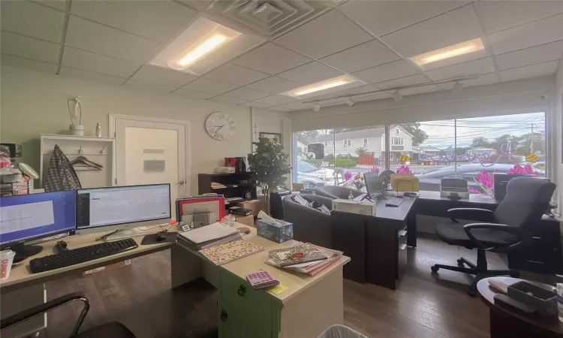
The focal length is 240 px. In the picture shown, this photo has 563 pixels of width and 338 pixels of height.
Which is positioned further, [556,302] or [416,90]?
[416,90]

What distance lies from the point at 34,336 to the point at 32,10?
2.57 meters

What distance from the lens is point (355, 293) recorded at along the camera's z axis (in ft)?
8.05

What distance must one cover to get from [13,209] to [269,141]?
343 centimetres

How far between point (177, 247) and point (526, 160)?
5127mm

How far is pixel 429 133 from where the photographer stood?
444cm

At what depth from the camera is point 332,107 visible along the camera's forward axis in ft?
17.8

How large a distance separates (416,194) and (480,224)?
132cm

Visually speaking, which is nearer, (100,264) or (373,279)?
(100,264)

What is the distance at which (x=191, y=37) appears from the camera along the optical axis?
231 centimetres

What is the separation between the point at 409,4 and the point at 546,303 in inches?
81.1

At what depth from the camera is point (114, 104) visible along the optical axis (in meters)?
3.55

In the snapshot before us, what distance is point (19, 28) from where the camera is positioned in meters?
2.02

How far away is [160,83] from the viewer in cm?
354

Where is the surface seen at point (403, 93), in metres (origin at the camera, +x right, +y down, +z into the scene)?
(2.22, -1.37, 4.29)

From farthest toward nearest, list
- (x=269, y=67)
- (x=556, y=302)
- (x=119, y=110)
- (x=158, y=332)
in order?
(x=119, y=110) → (x=269, y=67) → (x=158, y=332) → (x=556, y=302)

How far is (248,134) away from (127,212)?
3617 millimetres

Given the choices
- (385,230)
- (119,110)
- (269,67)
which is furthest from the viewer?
(119,110)

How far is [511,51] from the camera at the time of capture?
2523mm

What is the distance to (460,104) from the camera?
3.99 metres

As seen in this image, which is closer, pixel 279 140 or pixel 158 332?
pixel 158 332

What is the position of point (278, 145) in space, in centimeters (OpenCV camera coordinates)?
(-5, -46, 462)

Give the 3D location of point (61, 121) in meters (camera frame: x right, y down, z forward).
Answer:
(-2.93, -0.64, 3.15)
